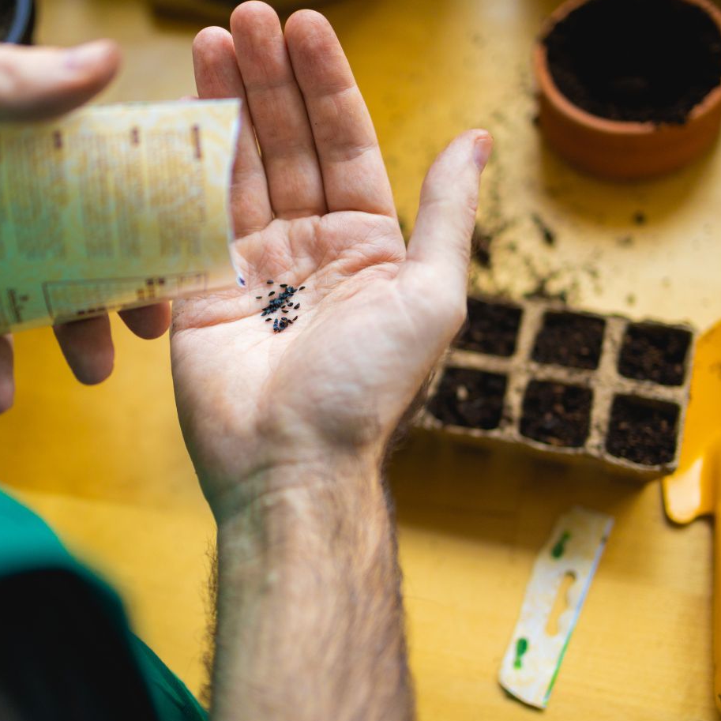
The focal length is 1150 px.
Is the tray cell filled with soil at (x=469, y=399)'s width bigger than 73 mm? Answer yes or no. No.
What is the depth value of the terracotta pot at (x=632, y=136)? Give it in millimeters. 624 mm.
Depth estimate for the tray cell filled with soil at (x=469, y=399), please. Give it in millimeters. 598 mm.
